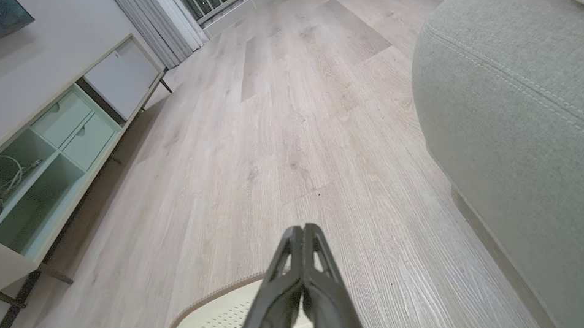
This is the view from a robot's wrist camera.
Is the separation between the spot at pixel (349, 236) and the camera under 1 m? yes
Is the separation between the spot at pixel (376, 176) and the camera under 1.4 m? yes
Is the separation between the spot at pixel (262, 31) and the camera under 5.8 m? yes
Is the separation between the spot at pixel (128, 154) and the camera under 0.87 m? no
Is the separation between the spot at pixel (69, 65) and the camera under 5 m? yes
